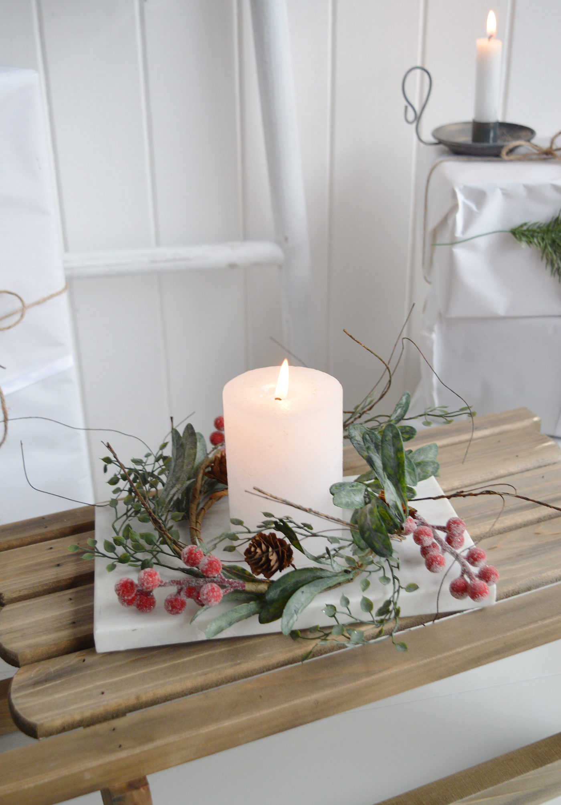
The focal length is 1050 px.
Looking at this photo, what's the depth of the red berry cluster located at [182, 586] (inches)? Answer in a sentence. Its depth is about 25.6 inches.
What's the straight distance from the lit white pillar candle located at [283, 443] over to the pine cone located at [268, 554] (inches)? Answer in a sentence. That's roughly 2.7 inches.
Which one is more distant from the lens: the pine cone located at [268, 554] or the candle holder dish? Answer in a sentence. That's the candle holder dish.
Camera-to-lit white pillar candle located at [283, 443] range (inches)? Answer in a sentence. It's 25.7 inches away.
Less than 10 inches from the camera: is that where the spot at pixel [200, 654] is? no
how far away is the spot at pixel [501, 196] from the camera in this shot
Report lengths in inches. Answer in a sentence. That's 36.3 inches.
how far away is the spot at pixel [5, 27] from the red berry cluster located at [182, 586]
Report lengths in inches. Tell me briefly. approx 24.4 inches
